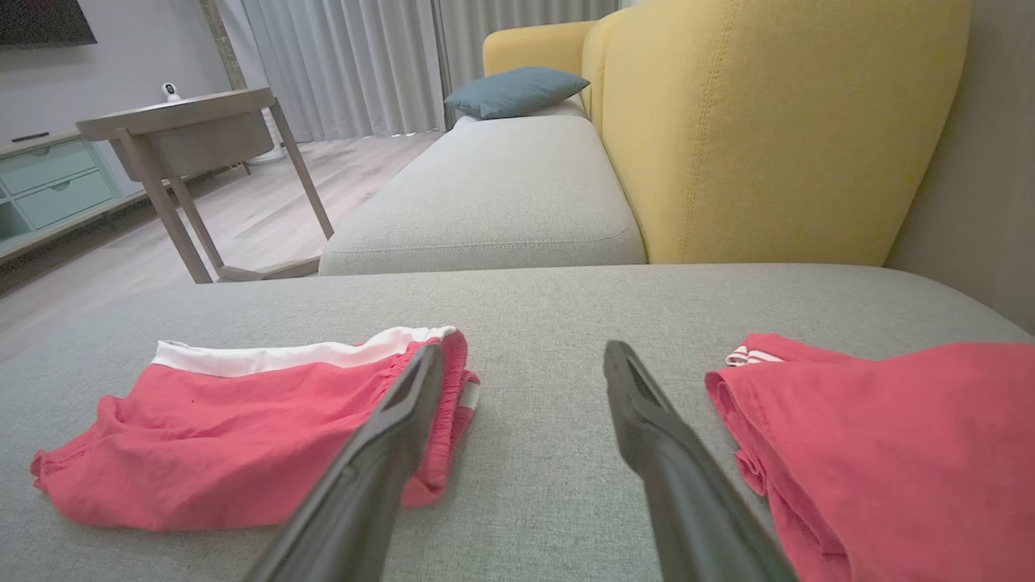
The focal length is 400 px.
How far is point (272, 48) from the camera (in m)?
3.293
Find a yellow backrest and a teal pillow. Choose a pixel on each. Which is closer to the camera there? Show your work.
Yellow backrest: pixel (778, 98), depth ≈ 42.8 cm
Teal pillow: pixel (515, 91), depth ≈ 153.9 cm
Comparison: 42.8 < 153.9
Closer to the camera: yellow backrest
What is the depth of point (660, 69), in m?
0.583
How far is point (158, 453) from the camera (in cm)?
21.3
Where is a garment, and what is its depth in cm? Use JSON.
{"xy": [203, 453], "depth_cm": 20.6}
